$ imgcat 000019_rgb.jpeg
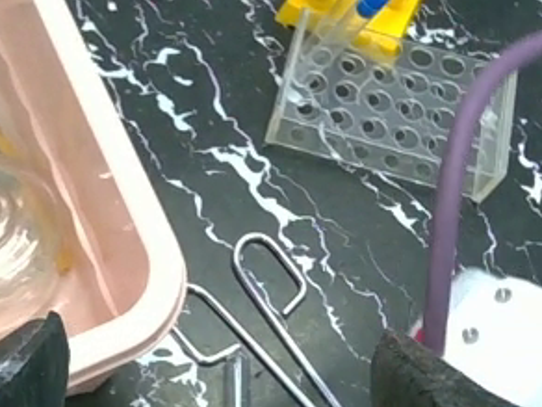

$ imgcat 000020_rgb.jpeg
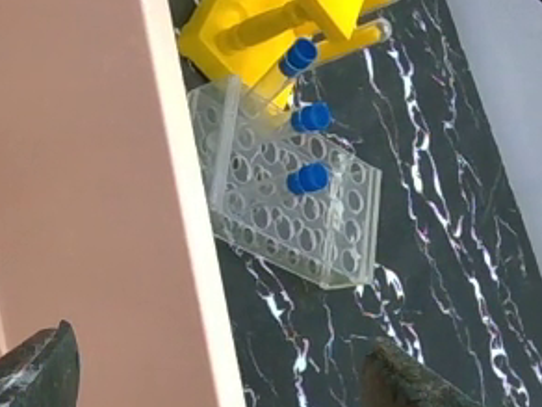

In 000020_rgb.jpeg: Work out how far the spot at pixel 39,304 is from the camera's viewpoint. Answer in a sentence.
From the lens, the spot at pixel 39,304 is about 273 mm away.
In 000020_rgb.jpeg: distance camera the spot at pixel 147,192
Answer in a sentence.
In camera coordinates, the spot at pixel 147,192 has a depth of 236 mm.
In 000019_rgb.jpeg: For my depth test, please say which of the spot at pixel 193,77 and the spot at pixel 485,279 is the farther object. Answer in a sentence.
Between the spot at pixel 485,279 and the spot at pixel 193,77, the one that lies farther from the camera is the spot at pixel 193,77.
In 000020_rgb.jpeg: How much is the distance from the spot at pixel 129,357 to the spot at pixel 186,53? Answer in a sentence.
As the crow flies, the spot at pixel 129,357 to the spot at pixel 186,53 is 242 mm.
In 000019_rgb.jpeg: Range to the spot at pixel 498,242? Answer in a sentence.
The camera is separated from the spot at pixel 498,242 by 470 mm.
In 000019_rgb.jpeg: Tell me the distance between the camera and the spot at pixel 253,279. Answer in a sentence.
The distance between the lens and the spot at pixel 253,279 is 434 mm.
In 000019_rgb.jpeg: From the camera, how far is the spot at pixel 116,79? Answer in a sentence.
The spot at pixel 116,79 lies at roughly 474 mm from the camera.
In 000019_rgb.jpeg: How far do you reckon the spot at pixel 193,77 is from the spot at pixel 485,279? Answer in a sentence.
Measured in 3D, the distance from the spot at pixel 193,77 to the spot at pixel 485,279 is 261 mm.
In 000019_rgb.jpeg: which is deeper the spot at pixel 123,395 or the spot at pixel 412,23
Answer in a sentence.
Of the spot at pixel 123,395 and the spot at pixel 412,23, the more distant from the viewpoint is the spot at pixel 412,23.
